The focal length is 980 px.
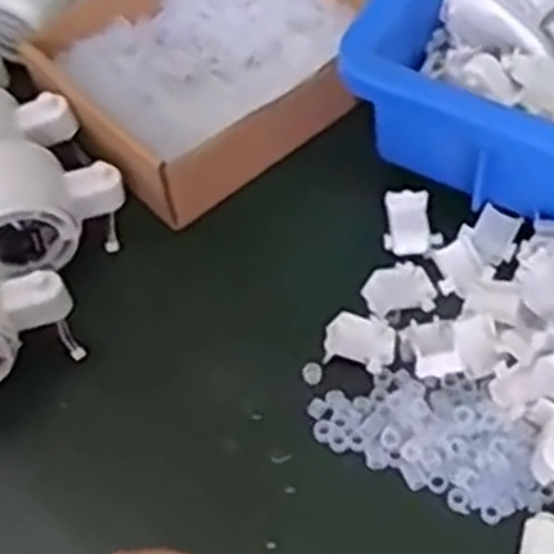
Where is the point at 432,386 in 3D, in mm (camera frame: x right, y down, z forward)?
(73, 51, 458)

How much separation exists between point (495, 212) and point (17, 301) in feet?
0.797

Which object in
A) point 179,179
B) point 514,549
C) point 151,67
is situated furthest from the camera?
point 151,67

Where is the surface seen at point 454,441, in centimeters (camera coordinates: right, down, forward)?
(8.0, 7.4, 43.9)

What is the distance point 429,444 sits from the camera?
0.438 meters

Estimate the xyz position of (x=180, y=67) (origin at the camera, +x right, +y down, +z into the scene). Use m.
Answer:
(-0.057, -0.123, 0.579)

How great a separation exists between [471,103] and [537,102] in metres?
0.045

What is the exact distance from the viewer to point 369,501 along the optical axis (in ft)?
1.426

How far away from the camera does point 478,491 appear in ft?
1.409

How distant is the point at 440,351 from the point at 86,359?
0.568 ft

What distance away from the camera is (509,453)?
43.4cm

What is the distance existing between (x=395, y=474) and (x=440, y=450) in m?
0.023

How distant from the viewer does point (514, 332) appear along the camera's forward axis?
0.461m

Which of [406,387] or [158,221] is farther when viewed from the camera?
[158,221]

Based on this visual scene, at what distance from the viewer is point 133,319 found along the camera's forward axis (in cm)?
50.2

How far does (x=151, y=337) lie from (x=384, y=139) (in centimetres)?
16.5

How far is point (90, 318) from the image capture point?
0.503 metres

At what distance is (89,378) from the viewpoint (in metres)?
0.483

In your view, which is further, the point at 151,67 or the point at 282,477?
the point at 151,67

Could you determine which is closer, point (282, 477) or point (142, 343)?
point (282, 477)

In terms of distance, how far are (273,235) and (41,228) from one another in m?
0.119

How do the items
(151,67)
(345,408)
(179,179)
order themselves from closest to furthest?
(345,408), (179,179), (151,67)

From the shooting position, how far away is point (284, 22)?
575mm
